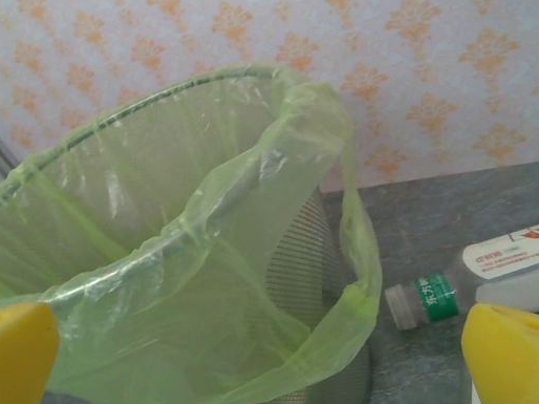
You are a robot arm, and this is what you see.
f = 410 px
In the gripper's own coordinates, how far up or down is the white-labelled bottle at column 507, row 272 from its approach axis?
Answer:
down by 156 mm
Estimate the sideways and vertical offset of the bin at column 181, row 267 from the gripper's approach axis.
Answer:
left by 34 mm / down by 44 mm
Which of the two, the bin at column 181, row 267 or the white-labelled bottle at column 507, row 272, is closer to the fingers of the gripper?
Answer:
bin
